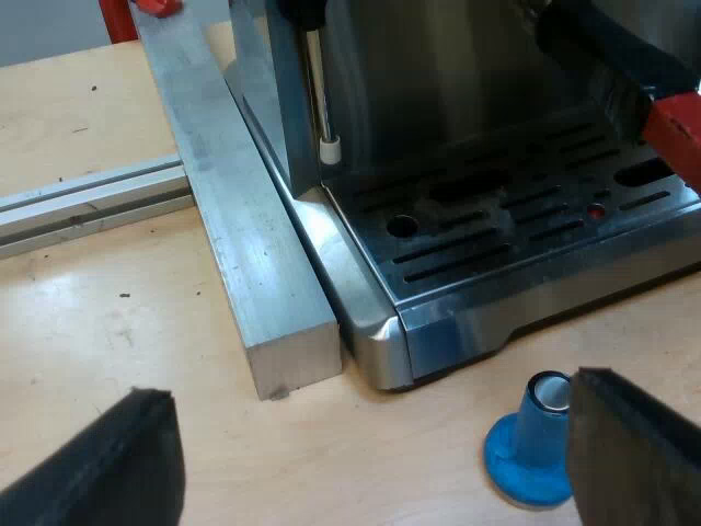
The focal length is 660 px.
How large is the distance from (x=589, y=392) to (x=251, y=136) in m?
0.405

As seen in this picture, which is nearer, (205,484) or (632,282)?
(205,484)

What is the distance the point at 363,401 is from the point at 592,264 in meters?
0.151

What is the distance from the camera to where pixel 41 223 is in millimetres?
468

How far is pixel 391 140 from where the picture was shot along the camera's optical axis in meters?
0.422

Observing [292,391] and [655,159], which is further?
[655,159]

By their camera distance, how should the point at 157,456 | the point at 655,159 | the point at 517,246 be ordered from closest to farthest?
1. the point at 157,456
2. the point at 517,246
3. the point at 655,159

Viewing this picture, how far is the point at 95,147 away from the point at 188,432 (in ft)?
0.969

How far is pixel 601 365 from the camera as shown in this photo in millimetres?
391

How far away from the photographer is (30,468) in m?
0.362

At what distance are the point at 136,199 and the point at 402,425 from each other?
25.7 centimetres

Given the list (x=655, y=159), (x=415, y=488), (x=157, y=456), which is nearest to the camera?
(x=157, y=456)

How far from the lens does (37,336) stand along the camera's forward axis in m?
0.424

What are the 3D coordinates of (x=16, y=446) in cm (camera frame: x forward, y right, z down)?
(37.1, -19.0, 9.3)

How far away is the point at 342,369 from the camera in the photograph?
0.391 meters

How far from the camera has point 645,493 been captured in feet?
0.301

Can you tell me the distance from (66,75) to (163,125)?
14.2 centimetres

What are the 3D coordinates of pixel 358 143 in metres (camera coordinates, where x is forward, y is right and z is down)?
(0.413, 0.000, -0.085)

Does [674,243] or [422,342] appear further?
[674,243]

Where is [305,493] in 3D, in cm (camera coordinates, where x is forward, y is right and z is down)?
(34.5, -2.8, 11.1)

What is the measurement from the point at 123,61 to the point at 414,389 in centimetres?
46.3

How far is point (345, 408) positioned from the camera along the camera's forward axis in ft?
1.240

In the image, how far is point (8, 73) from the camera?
0.645 metres
